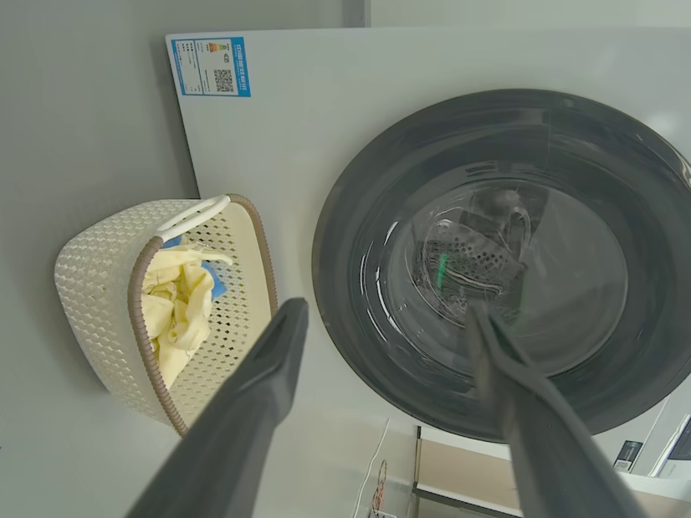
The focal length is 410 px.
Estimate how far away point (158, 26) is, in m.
0.519
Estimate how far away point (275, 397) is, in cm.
8.4
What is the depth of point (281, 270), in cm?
61.1
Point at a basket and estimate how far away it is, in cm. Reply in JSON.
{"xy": [100, 267], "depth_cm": 39.2}
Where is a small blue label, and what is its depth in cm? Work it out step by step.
Pixel: (207, 58)
Endpoints: (209, 38), (211, 95)
Size in pixels = √((211 - 209)² + (95 - 38)²) = 57 px
Actual size ≈ 6.5 cm
Distance = focal length × actual size / size in pixels = 410 × 6.5 / 57 = 46.8 cm
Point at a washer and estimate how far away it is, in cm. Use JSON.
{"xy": [557, 173], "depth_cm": 44.2}
